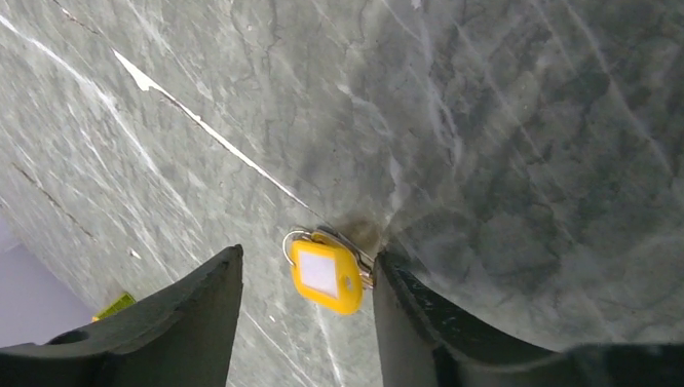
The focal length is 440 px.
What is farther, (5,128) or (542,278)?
(5,128)

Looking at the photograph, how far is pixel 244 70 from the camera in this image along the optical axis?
137 mm

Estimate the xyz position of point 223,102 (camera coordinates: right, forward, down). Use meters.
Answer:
(-0.041, 0.152, -0.031)

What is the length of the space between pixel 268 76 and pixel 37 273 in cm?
66.4

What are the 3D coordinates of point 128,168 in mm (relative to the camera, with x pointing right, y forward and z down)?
(-113, 231, -13)

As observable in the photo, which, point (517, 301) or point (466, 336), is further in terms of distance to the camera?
point (517, 301)

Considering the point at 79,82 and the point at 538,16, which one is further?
the point at 79,82

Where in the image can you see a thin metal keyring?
(295,242)

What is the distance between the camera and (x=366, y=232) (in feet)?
0.488

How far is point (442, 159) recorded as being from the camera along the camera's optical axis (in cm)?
11.4

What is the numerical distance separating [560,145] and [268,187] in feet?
0.337

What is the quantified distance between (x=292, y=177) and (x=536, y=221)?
0.080m

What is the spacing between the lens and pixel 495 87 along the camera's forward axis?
0.096m

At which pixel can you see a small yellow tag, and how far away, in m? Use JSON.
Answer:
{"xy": [327, 275], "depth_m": 0.151}

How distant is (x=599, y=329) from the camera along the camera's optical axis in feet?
0.382

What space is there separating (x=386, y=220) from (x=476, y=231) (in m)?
0.029

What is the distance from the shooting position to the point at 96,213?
311mm

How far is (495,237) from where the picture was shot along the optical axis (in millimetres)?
119

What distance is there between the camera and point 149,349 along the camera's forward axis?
0.068 meters
